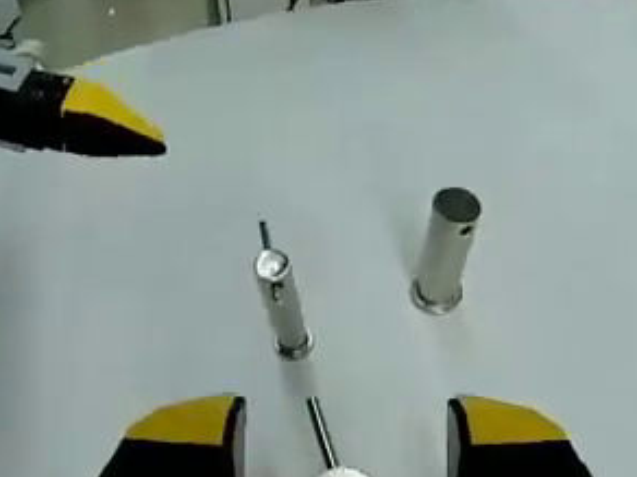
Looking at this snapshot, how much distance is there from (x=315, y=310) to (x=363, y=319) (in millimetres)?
24

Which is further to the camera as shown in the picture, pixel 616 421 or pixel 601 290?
pixel 601 290

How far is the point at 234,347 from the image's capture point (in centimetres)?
21.2

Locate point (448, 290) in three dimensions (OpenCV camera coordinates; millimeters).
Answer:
(59, 25, 205)

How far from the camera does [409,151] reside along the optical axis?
28.8 centimetres

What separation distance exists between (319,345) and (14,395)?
0.540ft

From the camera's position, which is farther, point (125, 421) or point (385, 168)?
point (385, 168)

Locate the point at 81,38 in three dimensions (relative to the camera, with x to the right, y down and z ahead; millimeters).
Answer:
(-1333, -1094, 2160)

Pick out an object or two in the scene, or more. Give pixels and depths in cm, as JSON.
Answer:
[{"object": "cotter pin", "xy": [319, 436], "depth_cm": 18.2}]

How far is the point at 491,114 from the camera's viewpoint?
0.310 metres

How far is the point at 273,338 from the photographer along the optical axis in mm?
214

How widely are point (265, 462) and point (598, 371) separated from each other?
15.8 cm

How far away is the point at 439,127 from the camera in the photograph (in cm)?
30.2

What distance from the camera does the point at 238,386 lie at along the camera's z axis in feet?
0.654

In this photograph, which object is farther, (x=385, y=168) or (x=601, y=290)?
(x=385, y=168)

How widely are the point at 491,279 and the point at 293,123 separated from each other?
0.173 metres

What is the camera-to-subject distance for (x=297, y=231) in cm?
25.4

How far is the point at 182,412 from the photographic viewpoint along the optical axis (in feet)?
0.336
